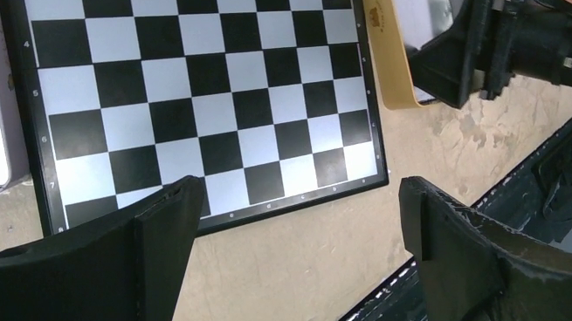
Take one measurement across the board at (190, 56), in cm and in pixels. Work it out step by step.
Actual size ≈ 27.6 cm
Opposite edges: (16, 82), (365, 31)
Apparent size = √((365 − 16)² + (82 − 31)²) = 353 px
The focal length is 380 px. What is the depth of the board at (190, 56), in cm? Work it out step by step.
Distance from the camera = focal length × actual size / apparent size = 380 × 27.6 / 353 = 29.7 cm
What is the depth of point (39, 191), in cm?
25.1
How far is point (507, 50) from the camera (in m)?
0.28
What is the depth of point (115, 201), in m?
0.27
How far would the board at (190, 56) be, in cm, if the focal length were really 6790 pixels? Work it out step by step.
Distance from the camera = focal length × actual size / apparent size = 6790 × 27.6 / 353 = 530.9 cm
